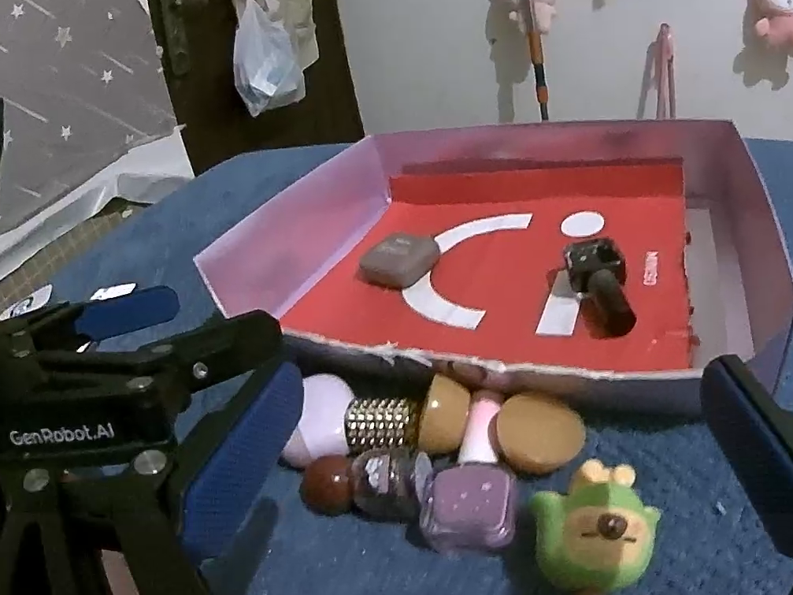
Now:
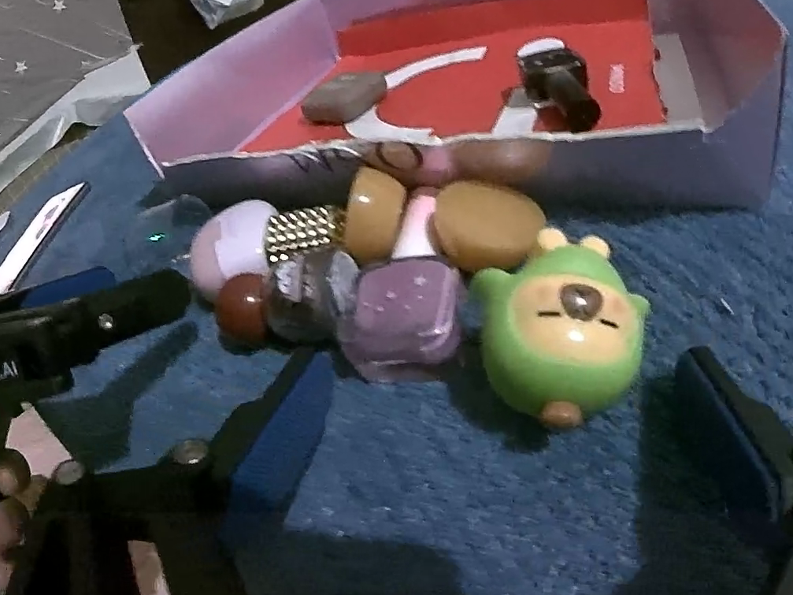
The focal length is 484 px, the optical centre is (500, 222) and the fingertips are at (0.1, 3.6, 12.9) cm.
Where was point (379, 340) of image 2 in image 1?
[452, 529]
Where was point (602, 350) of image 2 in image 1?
[623, 558]
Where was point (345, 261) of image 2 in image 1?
[423, 462]
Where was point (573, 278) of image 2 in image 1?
[607, 509]
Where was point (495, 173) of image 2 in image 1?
[547, 389]
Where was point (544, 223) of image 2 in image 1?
[585, 437]
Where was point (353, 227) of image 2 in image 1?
[426, 428]
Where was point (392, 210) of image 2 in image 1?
[460, 415]
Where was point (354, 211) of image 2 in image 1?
[428, 416]
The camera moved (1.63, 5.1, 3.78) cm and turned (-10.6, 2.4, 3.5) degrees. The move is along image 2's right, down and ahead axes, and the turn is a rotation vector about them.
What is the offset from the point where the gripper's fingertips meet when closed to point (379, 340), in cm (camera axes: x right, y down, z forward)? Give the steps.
Match in image 1: (452, 529)
Lens distortion: too large to triangulate
Depth ≈ 13.1 cm
Right of the camera ≈ -3.4 cm
Down from the camera ≈ 3.3 cm
Offset = (right, down, depth) - fingertips = (-3.4, 3.3, 13.1) - (0.1, 3.6, 12.9) = (-3.5, -0.3, 0.2) cm
Between the fingers? maybe
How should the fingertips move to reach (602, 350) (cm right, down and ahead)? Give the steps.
Match in image 1: (623, 558)
Lens distortion: too large to triangulate
Depth ≈ 10.2 cm
Right of the camera = (x - centre x) · depth / focal length = (602 - 500) · 10.2 / 484 = 2.1 cm
Down from the camera = (y - centre y) · depth / focal length = (350 - 222) · 10.2 / 484 = 2.7 cm
Offset = (right, down, depth) - fingertips = (2.1, 2.7, 10.2) - (0.1, 3.6, 12.9) = (2.0, -0.9, -2.7) cm
Between the fingers? maybe
